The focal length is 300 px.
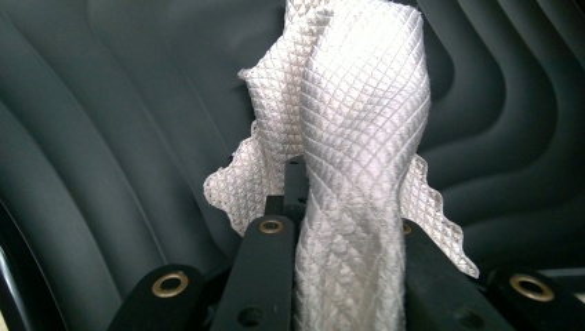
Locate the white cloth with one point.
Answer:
(352, 138)

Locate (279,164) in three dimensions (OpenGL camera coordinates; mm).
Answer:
(-6, 0, -137)

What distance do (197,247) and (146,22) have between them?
0.435 ft

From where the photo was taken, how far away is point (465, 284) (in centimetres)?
6.0

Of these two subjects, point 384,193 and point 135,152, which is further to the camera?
point 135,152

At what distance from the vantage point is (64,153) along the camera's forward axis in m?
0.159

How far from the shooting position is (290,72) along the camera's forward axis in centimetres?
13.5

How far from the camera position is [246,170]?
0.471ft

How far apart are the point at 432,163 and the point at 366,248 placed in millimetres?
116

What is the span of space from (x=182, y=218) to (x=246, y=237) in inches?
3.70

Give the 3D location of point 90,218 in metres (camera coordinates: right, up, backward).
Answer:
(-0.104, -0.027, -0.152)

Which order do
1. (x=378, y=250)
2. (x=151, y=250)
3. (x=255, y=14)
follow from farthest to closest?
(x=255, y=14)
(x=151, y=250)
(x=378, y=250)

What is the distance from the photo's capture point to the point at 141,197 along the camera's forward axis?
15.7 centimetres

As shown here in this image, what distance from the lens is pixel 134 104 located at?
0.551 ft

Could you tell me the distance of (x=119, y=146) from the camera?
162mm

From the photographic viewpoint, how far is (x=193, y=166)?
16.2cm

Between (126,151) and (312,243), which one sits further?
(126,151)
